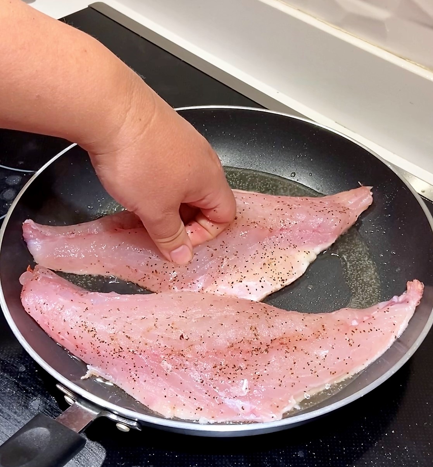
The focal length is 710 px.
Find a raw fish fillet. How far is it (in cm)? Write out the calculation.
Pixel: (213, 345)
Opposite edges: (37, 322), (378, 356)
Size in pixels = sqrt((378 - 37)**2 + (356 - 322)**2) = 343 px
Actual size ~ 22.5 cm
Distance from the camera = focal length * actual size / size in pixels = 710 * 22.5 / 343 = 46.6 cm
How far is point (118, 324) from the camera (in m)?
0.471
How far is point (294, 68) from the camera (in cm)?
63.7
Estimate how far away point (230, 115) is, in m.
0.596
